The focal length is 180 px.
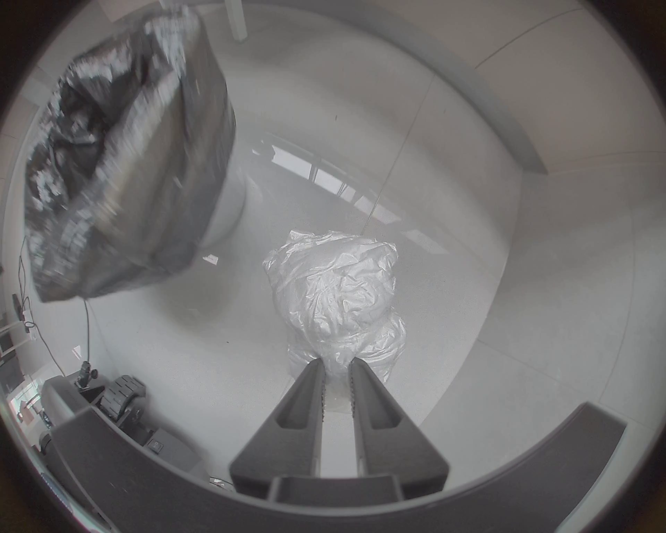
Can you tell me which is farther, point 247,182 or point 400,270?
point 400,270

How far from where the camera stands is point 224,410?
11.48 inches

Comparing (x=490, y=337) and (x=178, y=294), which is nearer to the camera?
(x=178, y=294)

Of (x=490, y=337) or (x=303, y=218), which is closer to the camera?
(x=303, y=218)

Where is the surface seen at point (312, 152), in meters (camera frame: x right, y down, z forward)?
(-0.039, -0.203, 0.285)

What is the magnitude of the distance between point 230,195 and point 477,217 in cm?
55.8

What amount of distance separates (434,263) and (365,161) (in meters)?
0.252

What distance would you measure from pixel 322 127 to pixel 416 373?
1.878 ft

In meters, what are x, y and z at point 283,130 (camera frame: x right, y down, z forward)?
(-0.091, -0.243, 0.269)

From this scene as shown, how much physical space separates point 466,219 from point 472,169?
144mm

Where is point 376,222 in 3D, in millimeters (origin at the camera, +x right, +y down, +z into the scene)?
(80, -82, 324)

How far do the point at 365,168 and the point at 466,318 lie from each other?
44.3cm

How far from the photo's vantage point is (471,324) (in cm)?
41.1

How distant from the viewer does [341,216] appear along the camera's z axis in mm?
310

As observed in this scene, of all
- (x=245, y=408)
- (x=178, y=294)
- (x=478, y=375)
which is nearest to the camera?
(x=178, y=294)

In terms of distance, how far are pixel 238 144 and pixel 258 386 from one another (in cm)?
45.9

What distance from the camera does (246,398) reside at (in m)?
0.301

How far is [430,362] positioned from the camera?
1.273 ft

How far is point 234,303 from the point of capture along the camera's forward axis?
28.4cm

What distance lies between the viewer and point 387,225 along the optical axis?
0.329 metres

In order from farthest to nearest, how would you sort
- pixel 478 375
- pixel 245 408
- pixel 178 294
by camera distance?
pixel 478 375, pixel 245 408, pixel 178 294

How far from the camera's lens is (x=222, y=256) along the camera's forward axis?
0.275m

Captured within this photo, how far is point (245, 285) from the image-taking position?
28.6cm
